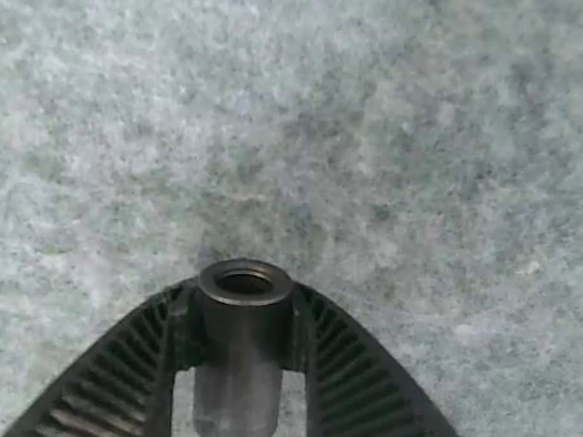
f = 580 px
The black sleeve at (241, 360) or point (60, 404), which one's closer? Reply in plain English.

Of point (60, 404) and the black sleeve at (241, 360), the shallower in depth is point (60, 404).

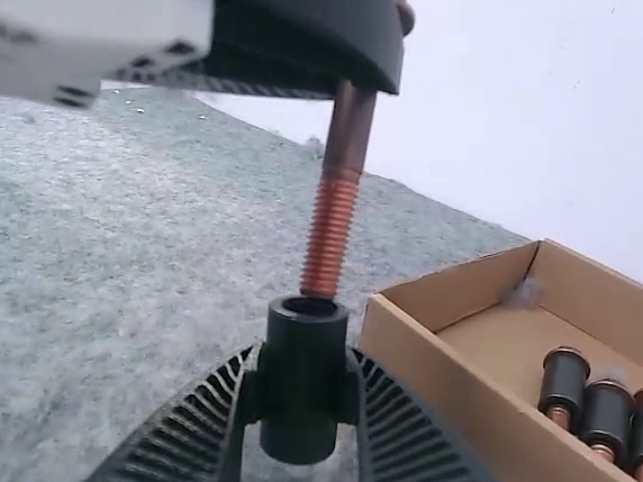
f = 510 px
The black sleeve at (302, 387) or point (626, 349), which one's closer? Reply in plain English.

Of point (626, 349) and the black sleeve at (302, 387), the shallower in depth is the black sleeve at (302, 387).

